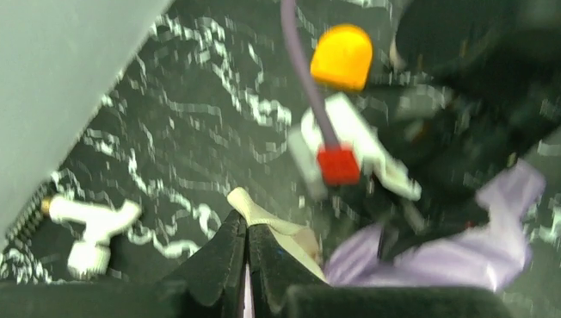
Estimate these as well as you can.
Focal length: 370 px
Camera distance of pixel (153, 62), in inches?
16.7 in
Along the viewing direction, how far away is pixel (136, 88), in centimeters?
41.9 cm
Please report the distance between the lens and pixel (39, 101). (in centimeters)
34.5 cm
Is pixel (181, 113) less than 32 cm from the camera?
no
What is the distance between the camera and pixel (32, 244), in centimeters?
39.1 cm
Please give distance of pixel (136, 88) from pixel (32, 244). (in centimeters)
21.1 cm
